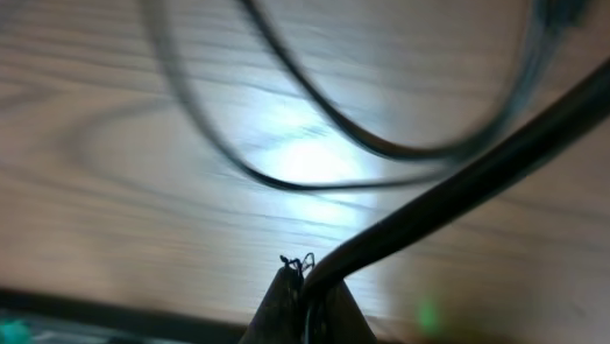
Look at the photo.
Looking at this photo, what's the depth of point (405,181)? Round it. 8 inches
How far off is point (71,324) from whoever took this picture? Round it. 14 inches
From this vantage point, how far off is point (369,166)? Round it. 8 inches
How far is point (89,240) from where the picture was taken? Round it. 11 inches
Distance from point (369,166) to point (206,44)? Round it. 4 inches
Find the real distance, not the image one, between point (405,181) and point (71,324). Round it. 14 inches
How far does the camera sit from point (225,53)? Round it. 7 inches
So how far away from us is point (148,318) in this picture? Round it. 13 inches
